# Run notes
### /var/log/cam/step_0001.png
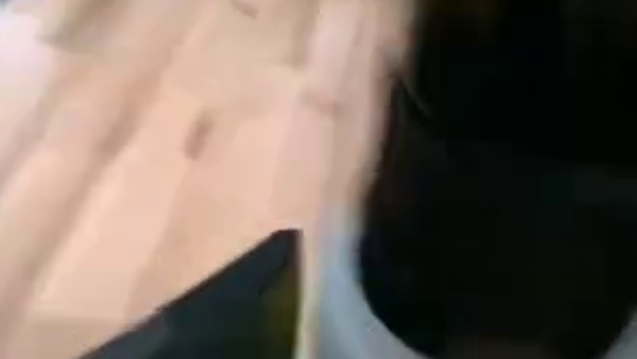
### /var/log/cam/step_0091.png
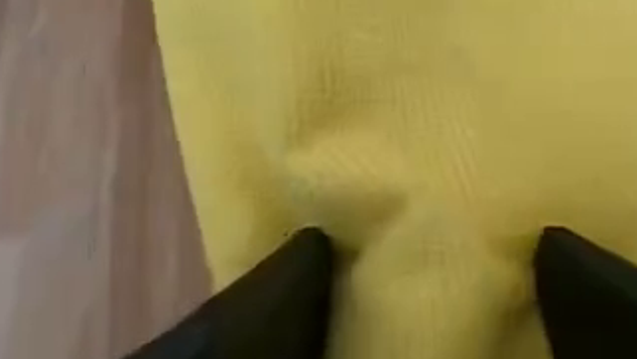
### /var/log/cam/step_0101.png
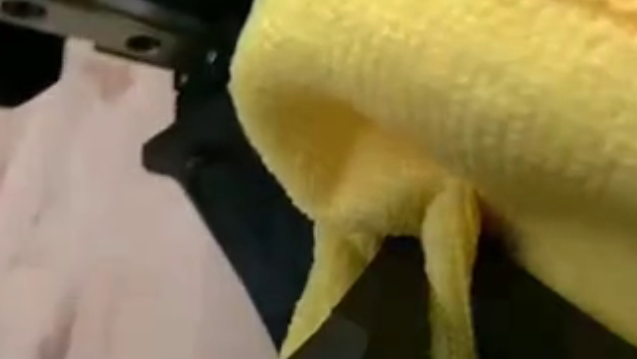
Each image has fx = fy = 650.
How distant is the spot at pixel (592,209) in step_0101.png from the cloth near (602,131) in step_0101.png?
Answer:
1.0 cm
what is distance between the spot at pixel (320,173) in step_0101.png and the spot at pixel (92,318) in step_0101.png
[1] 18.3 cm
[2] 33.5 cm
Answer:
1
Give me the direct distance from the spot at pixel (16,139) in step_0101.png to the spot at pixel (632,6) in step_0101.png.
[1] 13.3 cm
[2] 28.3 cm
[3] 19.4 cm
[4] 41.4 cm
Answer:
2
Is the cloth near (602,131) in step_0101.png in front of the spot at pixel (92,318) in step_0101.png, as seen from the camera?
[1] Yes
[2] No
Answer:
1
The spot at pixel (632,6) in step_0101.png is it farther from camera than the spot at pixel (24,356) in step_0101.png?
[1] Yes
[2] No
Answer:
2
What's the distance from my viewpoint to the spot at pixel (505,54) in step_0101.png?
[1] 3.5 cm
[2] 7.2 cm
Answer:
2
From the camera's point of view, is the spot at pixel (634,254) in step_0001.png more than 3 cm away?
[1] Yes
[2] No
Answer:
1
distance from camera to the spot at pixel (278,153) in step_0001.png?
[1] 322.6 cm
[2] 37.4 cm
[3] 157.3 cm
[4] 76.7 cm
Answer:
2
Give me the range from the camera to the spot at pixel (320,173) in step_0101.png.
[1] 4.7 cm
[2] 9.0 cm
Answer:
2
